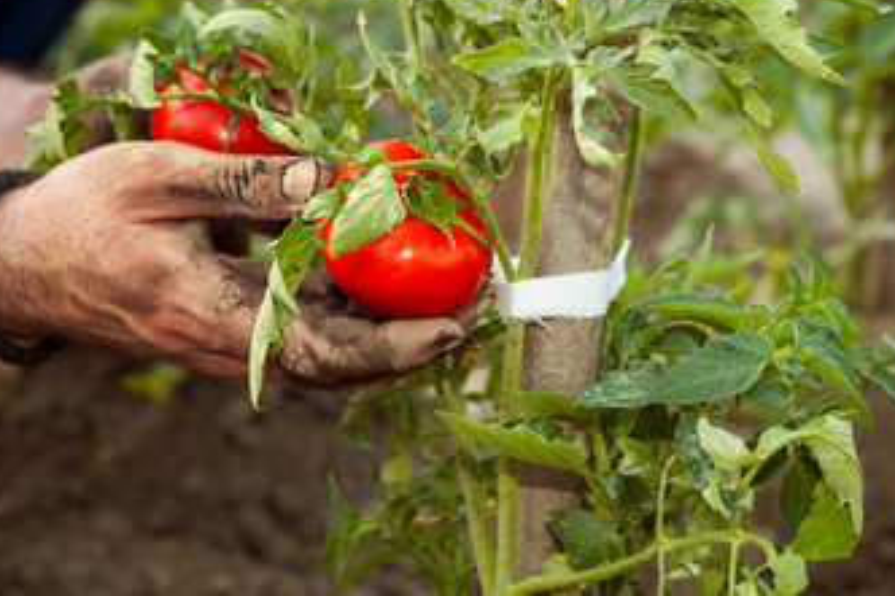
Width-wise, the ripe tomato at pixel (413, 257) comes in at 60 millimetres.
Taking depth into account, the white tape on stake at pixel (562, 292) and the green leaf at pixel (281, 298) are 122 millimetres apart.
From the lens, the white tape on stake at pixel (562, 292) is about 692 millimetres away.
